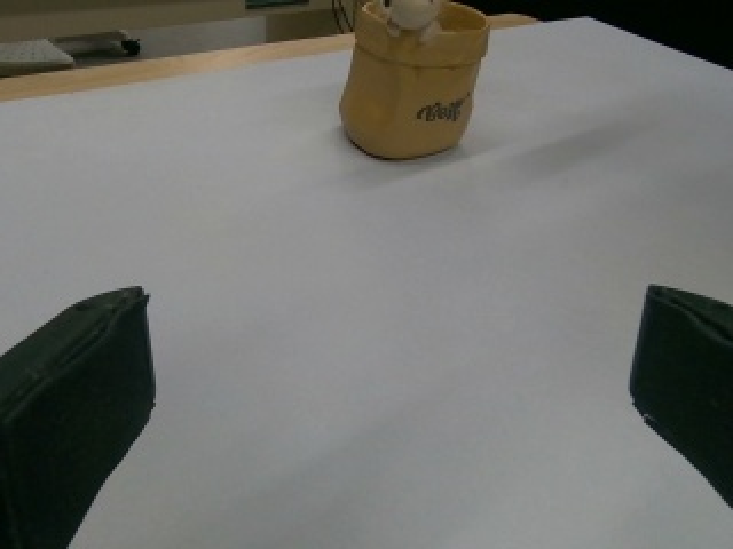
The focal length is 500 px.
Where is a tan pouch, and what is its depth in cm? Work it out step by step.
Position in the image: (408, 94)
Edges: (352, 66), (473, 91)
Apparent span = sqrt((473 - 352)^2 + (91 - 66)^2) = 124 px
True span ≈ 7.5 cm
Depth = focal length * true span / apparent span = 500 * 7.5 / 124 = 30.2 cm
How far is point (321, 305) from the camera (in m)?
0.217
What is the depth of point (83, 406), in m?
0.070
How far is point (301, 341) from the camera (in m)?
0.201
